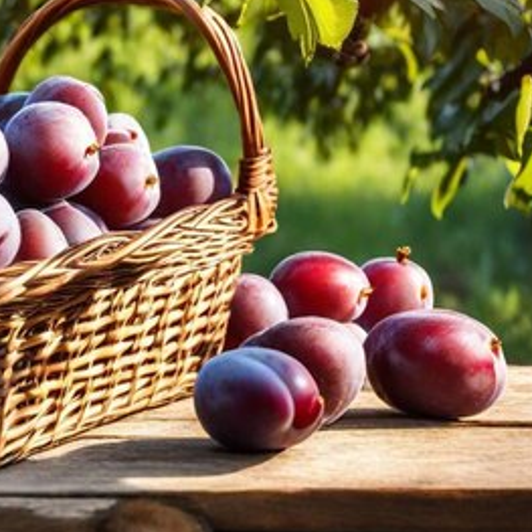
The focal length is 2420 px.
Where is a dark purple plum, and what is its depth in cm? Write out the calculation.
Position in the image: (435, 363)
Edges: (365, 348), (504, 377)
Apparent span = √((504 - 365)² + (377 - 348)²) = 142 px
Physical span ≈ 6.4 cm
Depth = focal length · physical span / apparent span = 2420 · 6.4 / 142 = 109.1 cm
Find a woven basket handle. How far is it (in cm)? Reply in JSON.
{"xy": [211, 33], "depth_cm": 109.5}
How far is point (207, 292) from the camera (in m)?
1.12
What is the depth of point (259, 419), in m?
1.01
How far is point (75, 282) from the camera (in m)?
1.00
